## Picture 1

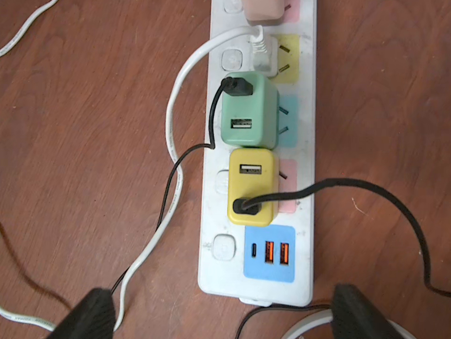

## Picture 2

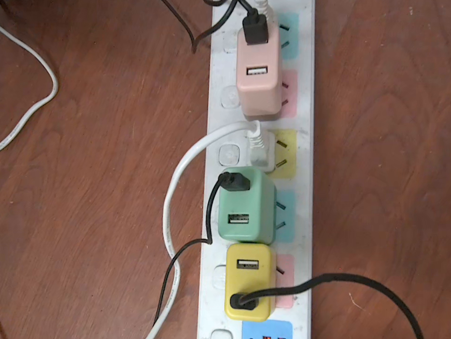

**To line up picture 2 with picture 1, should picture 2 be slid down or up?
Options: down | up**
up

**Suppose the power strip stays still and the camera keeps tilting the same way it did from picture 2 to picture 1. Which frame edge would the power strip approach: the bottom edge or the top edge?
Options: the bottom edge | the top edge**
the top edge

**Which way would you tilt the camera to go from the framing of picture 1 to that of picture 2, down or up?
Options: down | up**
up

